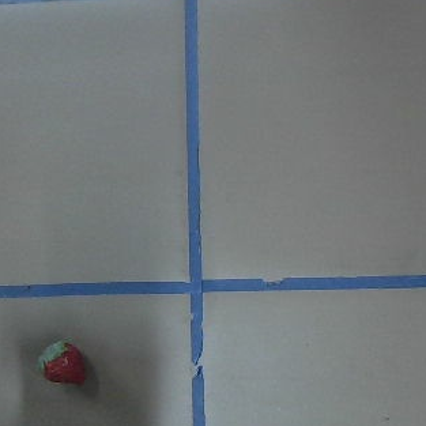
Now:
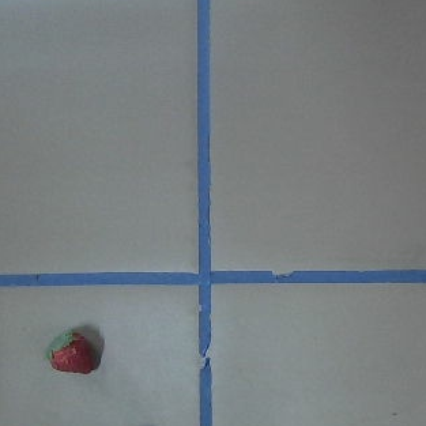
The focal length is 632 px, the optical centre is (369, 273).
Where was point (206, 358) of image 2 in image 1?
[198, 366]
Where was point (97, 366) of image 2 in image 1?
[89, 376]
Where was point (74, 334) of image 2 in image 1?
[66, 344]
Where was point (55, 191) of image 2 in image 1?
[45, 202]
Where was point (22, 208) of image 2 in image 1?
[12, 220]
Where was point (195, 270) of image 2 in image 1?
[186, 279]
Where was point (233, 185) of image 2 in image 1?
[223, 194]
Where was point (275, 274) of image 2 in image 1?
[266, 281]
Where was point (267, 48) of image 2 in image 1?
[255, 57]
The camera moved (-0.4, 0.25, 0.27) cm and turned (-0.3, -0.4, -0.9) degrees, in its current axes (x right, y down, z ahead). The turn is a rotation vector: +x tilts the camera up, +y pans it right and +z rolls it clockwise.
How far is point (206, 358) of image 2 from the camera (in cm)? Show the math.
In image 1: (198, 366)
Lens distortion: small
Corrected for the turn = (198, 366) rotated by (0.3, 0.4, 0.9) degrees = (201, 360)
Shift in x = 201 - 206 = -5 px, too small to triangulate
Depth ≈ 50.6 cm
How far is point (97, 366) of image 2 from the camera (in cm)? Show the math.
In image 1: (89, 376)
Lens distortion: small
Corrected for the turn = (89, 376) rotated by (0.3, 0.4, 0.9) degrees = (93, 368)
Shift in x = 93 - 97 = -4 px, too small to triangulate
Depth ≈ 51.1 cm
